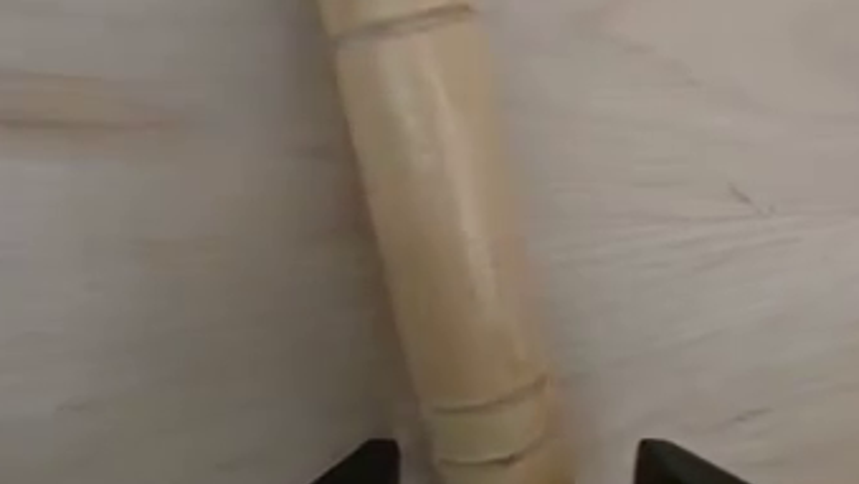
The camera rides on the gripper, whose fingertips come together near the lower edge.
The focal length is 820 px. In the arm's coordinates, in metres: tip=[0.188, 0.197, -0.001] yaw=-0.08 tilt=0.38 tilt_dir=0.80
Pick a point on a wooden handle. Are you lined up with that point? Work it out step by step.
Wooden handle: pixel (429, 201)
Where the gripper would land: (512, 470)
Gap right in the image: about -0.015 m
Gap up in the image: about 0.035 m
Image right, in the arm's axes = (cos(yaw), sin(yaw)) = (cos(-0.08), sin(-0.08)) = (0.997, -0.080)
Image up, in the arm's axes = (-sin(yaw), cos(yaw)) = (0.080, 0.997)
Move = gap right * image right + gap up * image up = -0.015 * (0.997, -0.080) + 0.035 * (0.080, 0.997) = (-0.012, 0.036) m
Goal = tip + move = (0.188, 0.197) + (-0.012, 0.036) = (0.176, 0.233) m
Length of the move = sqrt((-0.012)^2 + 0.036^2) = 0.038 m
Lined up (within 0.02 m)? 0.038 >= 0.02, so no
